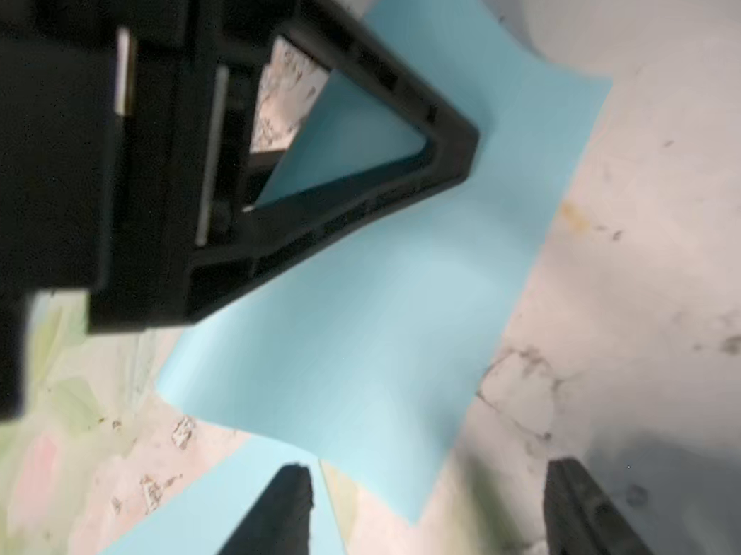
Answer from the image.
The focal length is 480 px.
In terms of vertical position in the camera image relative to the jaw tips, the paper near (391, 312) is further up.
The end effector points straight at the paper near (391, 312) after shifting 0.7cm to the left and 0.9cm up.
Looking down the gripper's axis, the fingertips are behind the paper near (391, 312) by 3.8cm.
